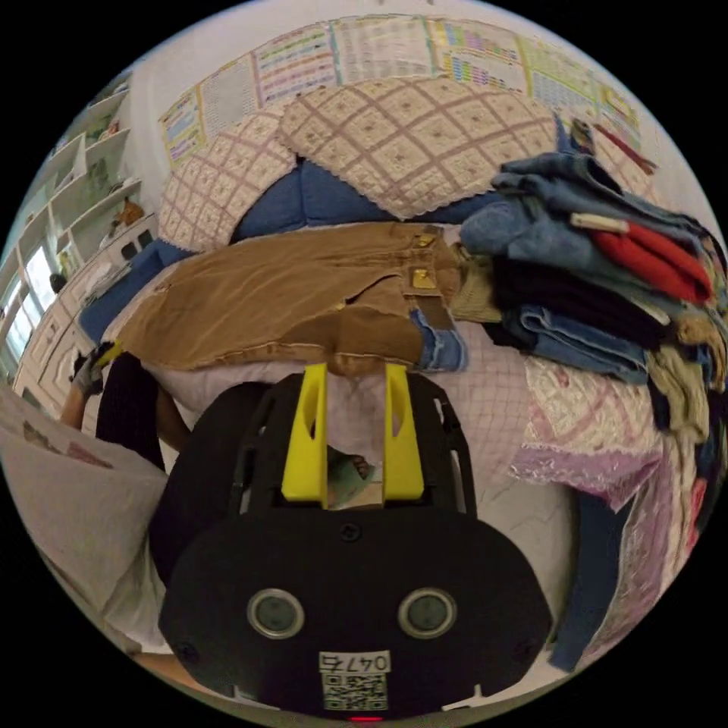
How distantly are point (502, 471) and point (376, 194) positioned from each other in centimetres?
75.1

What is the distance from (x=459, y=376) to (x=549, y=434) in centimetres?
17.4

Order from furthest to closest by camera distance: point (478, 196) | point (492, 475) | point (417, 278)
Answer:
point (478, 196) > point (417, 278) > point (492, 475)

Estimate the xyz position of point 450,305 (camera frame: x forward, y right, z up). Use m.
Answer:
(0.296, 0.131, 0.094)

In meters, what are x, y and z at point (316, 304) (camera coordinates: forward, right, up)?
(0.330, -0.074, 0.103)

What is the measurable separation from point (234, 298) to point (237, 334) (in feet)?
0.38

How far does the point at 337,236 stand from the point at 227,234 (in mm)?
556

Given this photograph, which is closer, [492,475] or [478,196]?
[492,475]

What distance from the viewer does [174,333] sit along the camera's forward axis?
39.4cm

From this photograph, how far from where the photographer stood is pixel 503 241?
0.689 ft

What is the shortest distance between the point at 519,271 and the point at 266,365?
0.37 metres

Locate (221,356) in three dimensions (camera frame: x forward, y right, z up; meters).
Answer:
(0.322, -0.243, 0.021)

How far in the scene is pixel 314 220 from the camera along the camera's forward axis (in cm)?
67.2

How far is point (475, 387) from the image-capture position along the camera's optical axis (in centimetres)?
25.1

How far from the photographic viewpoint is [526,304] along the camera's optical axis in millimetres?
216

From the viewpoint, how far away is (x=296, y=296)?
0.35 metres

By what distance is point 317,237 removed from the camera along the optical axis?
56.4cm

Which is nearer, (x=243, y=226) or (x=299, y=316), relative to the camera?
(x=299, y=316)

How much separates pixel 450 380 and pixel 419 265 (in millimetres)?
228

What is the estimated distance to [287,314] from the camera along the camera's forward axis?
327 millimetres

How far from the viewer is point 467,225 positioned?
9.17 inches

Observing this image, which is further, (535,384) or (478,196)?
(478,196)

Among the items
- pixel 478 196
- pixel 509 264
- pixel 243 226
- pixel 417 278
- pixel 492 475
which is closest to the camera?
pixel 509 264
